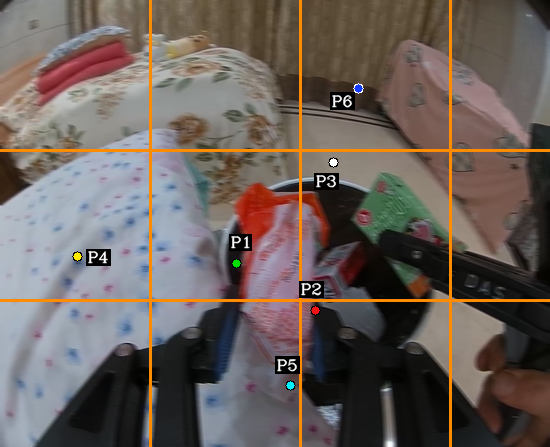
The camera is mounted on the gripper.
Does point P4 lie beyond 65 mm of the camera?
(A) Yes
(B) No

A

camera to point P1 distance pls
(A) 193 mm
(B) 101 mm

A

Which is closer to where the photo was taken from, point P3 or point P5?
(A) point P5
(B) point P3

A

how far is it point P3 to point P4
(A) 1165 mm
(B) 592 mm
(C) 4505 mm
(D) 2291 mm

A

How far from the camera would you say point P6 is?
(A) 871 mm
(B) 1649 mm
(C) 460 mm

B

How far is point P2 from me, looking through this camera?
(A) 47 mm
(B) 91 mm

B

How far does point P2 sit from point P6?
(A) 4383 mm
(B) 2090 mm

B

